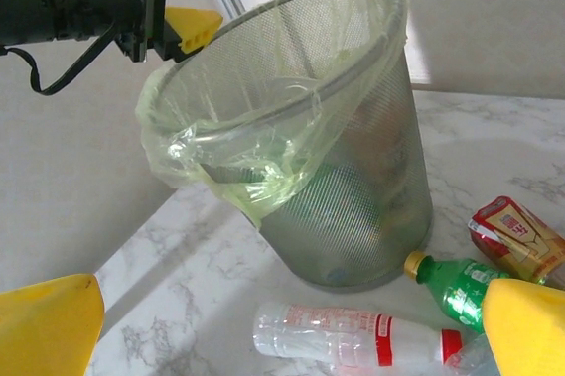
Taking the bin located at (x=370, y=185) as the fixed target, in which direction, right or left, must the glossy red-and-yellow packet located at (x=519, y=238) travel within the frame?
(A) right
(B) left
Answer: (B)
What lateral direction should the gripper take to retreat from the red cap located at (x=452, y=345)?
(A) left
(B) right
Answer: (A)
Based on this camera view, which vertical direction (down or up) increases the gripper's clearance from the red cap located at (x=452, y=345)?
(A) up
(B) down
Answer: (A)
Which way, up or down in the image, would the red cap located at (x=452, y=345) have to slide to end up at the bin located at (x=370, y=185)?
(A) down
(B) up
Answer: (B)
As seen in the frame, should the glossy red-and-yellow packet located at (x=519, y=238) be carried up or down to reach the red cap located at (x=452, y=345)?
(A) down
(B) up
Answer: (A)
